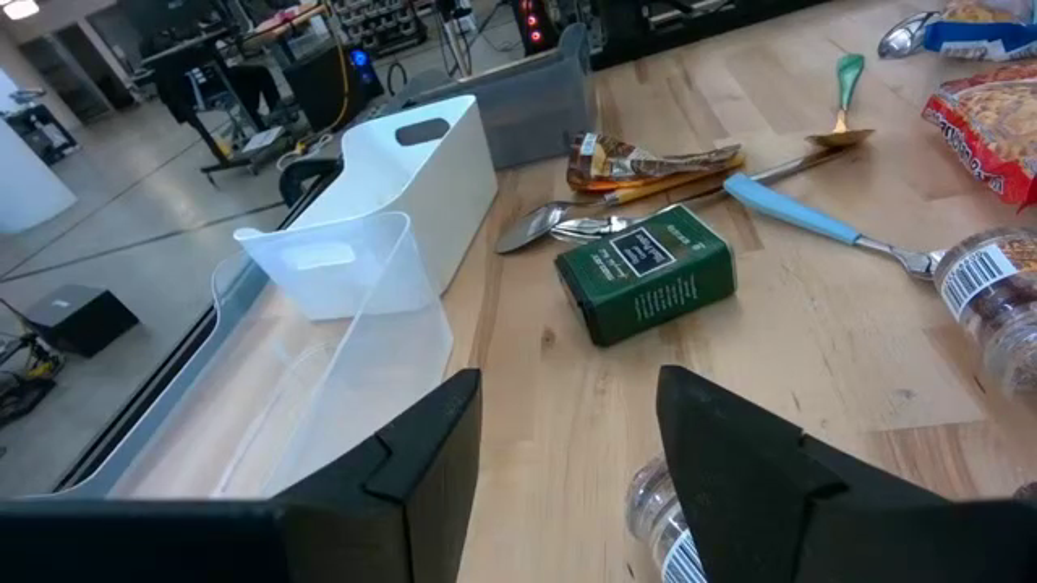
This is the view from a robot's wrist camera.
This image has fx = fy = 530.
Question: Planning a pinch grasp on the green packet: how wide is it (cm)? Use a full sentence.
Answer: The green packet is roughly 8.2 cm across.

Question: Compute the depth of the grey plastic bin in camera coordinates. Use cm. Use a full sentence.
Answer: By my estimate, the grey plastic bin is 46.3 cm from the camera.

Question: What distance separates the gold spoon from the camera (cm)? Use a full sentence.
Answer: From the lens, the gold spoon is about 34.1 cm away.

